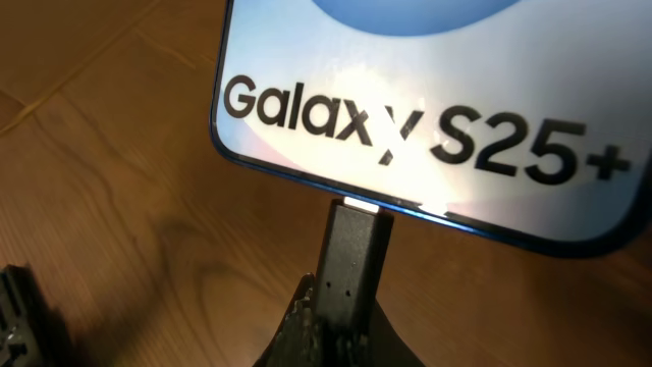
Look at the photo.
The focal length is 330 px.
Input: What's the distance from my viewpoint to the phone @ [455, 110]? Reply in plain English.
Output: About 63 millimetres.
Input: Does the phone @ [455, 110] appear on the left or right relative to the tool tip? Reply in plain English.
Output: Easy: right.
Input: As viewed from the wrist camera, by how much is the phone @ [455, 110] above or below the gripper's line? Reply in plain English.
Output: Around 57 millimetres up, I think.
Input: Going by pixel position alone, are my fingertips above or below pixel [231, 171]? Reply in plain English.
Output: The fingertips appear below pixel [231, 171] in the photo.
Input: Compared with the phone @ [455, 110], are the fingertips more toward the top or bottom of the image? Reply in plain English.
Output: The fingertips are nearer the bottom of the image than the phone @ [455, 110].
